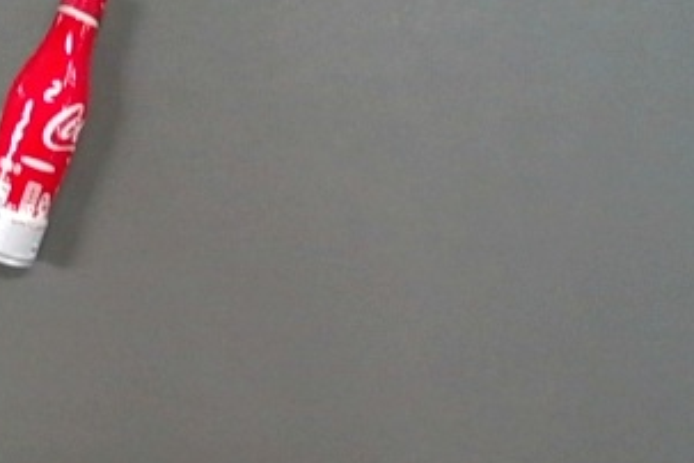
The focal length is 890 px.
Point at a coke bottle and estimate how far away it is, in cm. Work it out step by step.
Pixel: (42, 120)
Endpoints: (4, 108), (78, 133)
Size in pixels = sqrt((78 - 4)^2 + (133 - 108)^2) = 78 px
Real size: about 4.9 cm
Distance from the camera = focal length * real size / size in pixels = 890 * 4.9 / 78 = 55.9 cm
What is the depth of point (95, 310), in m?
0.637
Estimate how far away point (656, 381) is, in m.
0.652
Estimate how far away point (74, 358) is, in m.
0.644
